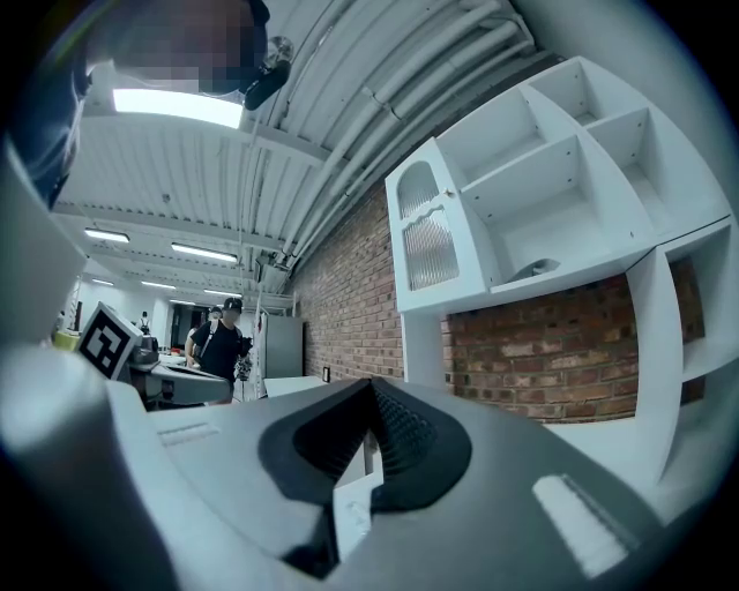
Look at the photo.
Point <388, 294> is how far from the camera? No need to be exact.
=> Approximately 111 cm.
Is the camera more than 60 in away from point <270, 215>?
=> Yes.
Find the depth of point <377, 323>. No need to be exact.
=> Approximately 116 cm.
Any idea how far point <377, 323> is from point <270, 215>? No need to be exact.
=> Approximately 232 cm.
